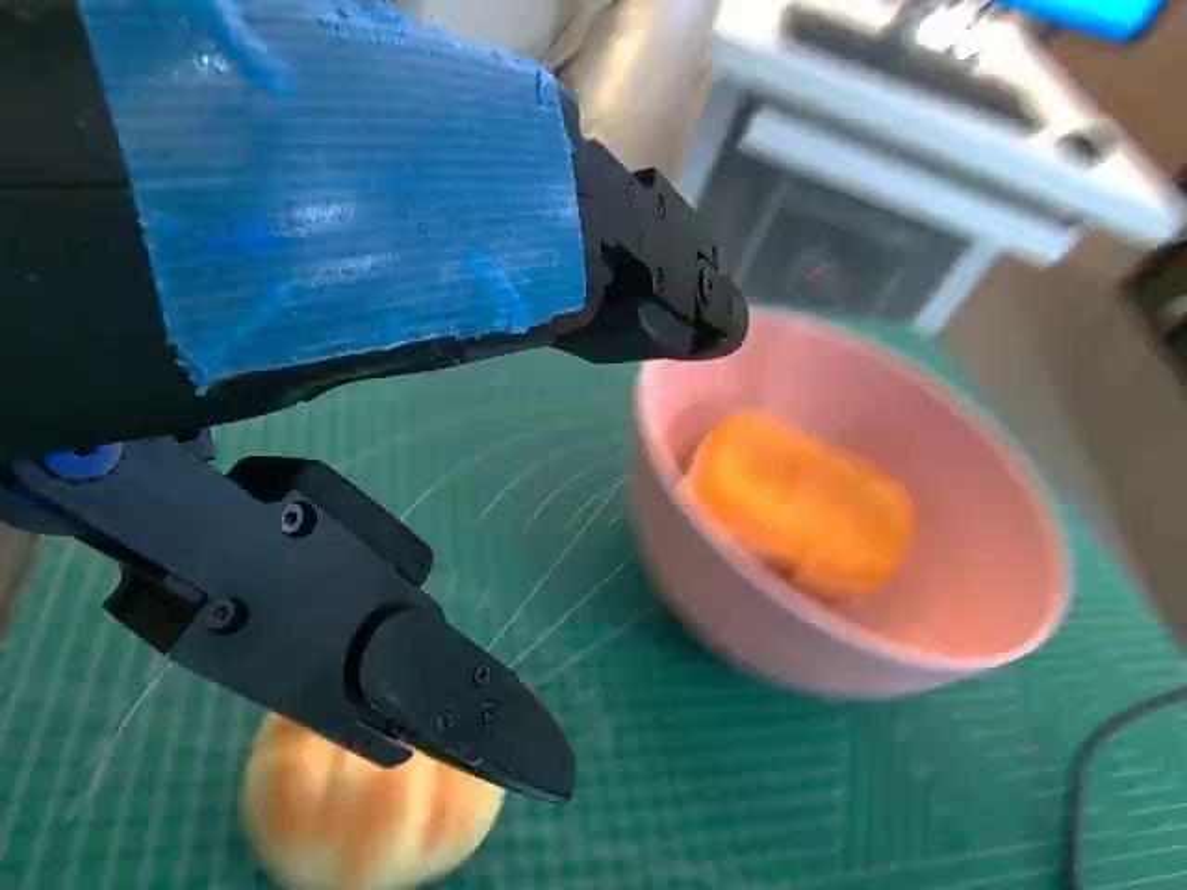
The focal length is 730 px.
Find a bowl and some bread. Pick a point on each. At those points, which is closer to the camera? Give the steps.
Bowl: pixel (974, 601), depth ≈ 31.5 cm
Bread: pixel (331, 820), depth ≈ 20.0 cm
Compare the depths: 20.0 < 31.5
Answer: bread
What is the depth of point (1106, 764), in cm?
34.5
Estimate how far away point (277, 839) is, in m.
0.198
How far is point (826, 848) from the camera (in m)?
0.277
